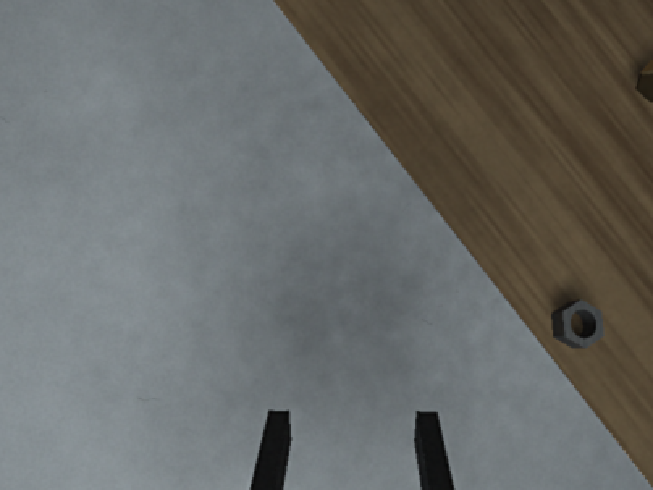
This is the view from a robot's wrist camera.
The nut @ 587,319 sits 18.0 centimeters from the camera.
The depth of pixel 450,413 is 17.2 centimeters.
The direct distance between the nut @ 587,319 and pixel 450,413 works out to 6.5 centimeters.
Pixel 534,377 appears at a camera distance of 17.7 centimeters.
